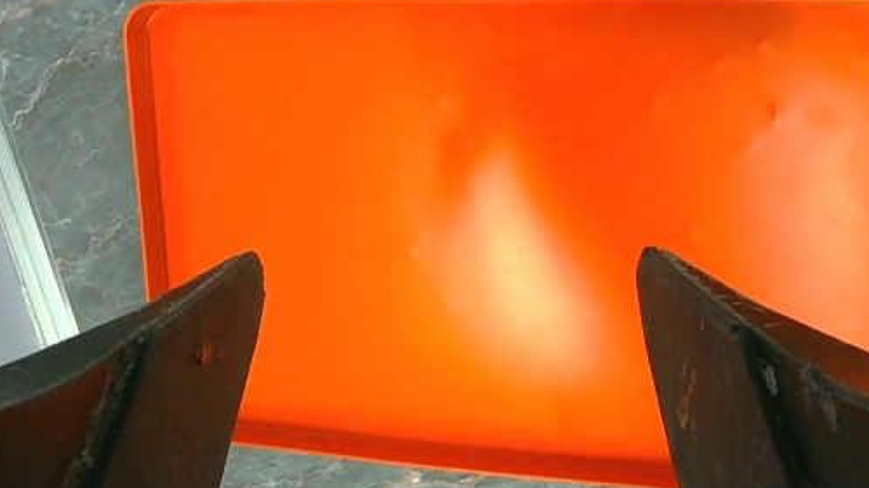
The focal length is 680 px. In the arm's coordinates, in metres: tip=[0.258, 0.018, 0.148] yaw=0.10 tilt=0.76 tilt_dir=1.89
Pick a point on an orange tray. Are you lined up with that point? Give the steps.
Orange tray: at (449, 172)
Going straight down, the gripper lands at: (518, 177)
Error right in the image ≈ -0.029 m
Error up in the image ≈ 0.001 m
Image right, in the arm's axes = (cos(yaw), sin(yaw)) = (cos(0.10), sin(0.10)) = (0.995, 0.100)
Image up, in the arm's axes = (-sin(yaw), cos(yaw)) = (-0.100, 0.995)
Move = error right * image right + error up * image up = -0.029 * (0.995, 0.100) + 0.001 * (-0.100, 0.995) = (-0.029, -0.002) m
New position = tip + move = (0.258, 0.018) + (-0.029, -0.002) = (0.229, 0.016) m
Length of the move = sqrt((-0.029)^2 + (-0.002)^2) = 0.029 m
Lined up (within 0.02 m)? 0.029 >= 0.02, so no
